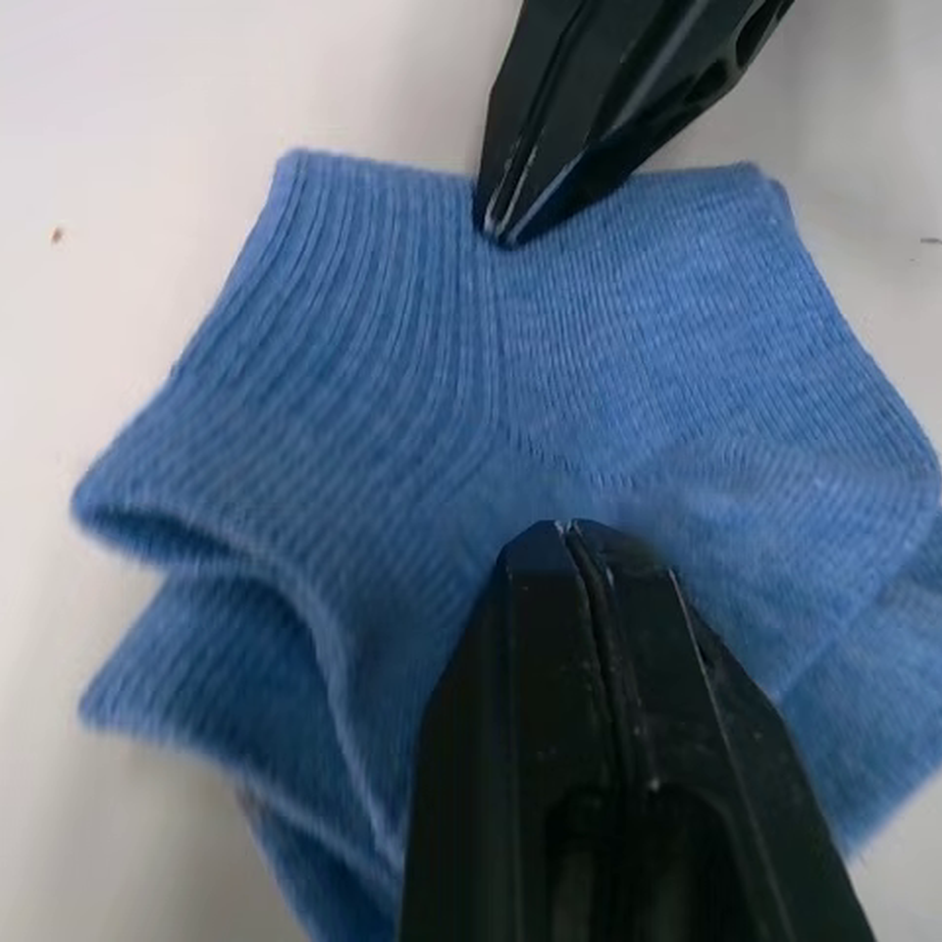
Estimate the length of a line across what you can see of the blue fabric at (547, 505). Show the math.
Actual size ≈ 9.7 cm
Endpoints: (167, 579), (922, 433)
Size in the image = √((922 - 167)² + (579 - 433)²) = 769 px
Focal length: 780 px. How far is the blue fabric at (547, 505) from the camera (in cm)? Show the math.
Distance = focal length × actual size / size in the image = 780 × 9.7 / 769 = 9.8 cm
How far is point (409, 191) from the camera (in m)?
0.114
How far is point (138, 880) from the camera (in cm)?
8.5
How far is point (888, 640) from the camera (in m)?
0.086
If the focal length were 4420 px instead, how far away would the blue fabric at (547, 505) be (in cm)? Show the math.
Distance = focal length × actual size / size in the image = 4420 × 9.7 / 769 = 55.8 cm
